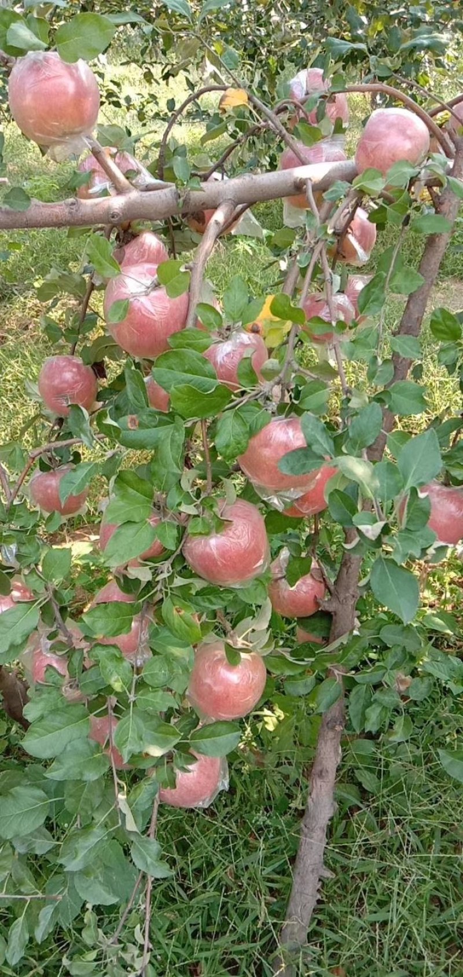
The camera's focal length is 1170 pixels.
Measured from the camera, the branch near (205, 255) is 102.6 centimetres away.
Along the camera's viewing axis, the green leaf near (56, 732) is 109.3 centimetres out.
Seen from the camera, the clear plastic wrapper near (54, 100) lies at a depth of 101.8 centimetres.
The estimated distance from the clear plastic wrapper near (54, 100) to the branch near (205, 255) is 18.7 centimetres.
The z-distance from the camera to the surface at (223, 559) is 101.8 centimetres.
